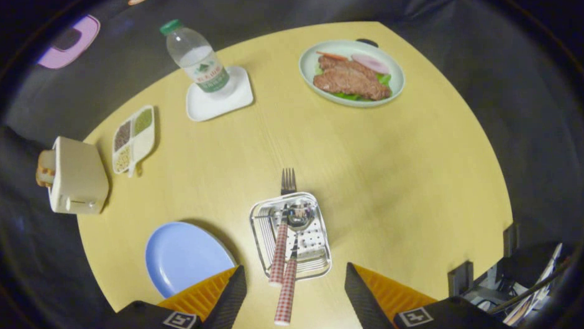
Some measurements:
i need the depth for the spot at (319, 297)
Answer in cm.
25 cm.

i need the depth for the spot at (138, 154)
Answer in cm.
36 cm.

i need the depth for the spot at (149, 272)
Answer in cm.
27 cm.

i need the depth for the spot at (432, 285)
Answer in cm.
23 cm.

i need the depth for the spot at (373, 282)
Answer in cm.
10 cm.

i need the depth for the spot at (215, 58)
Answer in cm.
29 cm.

